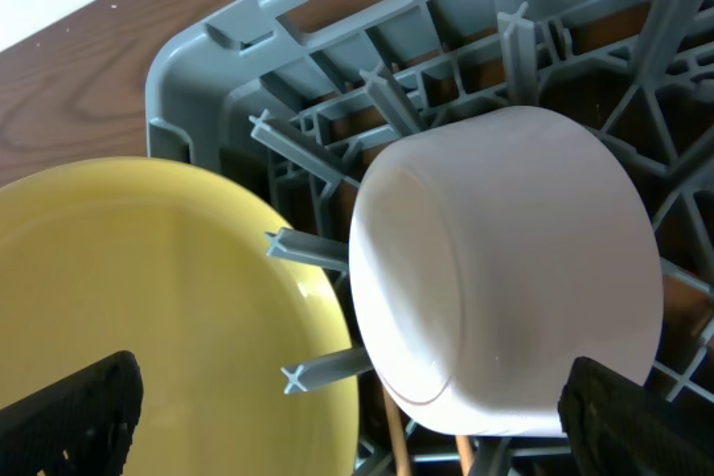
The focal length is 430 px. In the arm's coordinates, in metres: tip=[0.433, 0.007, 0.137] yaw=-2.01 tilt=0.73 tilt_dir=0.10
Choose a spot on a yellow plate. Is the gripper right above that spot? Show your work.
Yellow plate: pixel (103, 259)
Where the gripper would land: (407, 369)
Gap right in the picture ≈ -0.127 m
Gap up in the picture ≈ 0.038 m
Picture right, in the arm's axes = (cos(yaw), sin(yaw)) = (cos(-2.01), sin(-2.01)) = (-0.425, -0.905)
Picture up, in the arm's axes = (-sin(yaw), cos(yaw)) = (0.905, -0.425)
Move = gap right · picture right + gap up · picture up = -0.127 · (-0.425, -0.905) + 0.038 · (0.905, -0.425) = (0.088, 0.099) m
Goal = tip + move = (0.433, 0.007) + (0.088, 0.099) = (0.521, 0.106) m
Distance to move = √(0.088² + 0.099²) = 0.132 m
Lined up (within 0.02 m)? 0.132 ≥ 0.02, so no
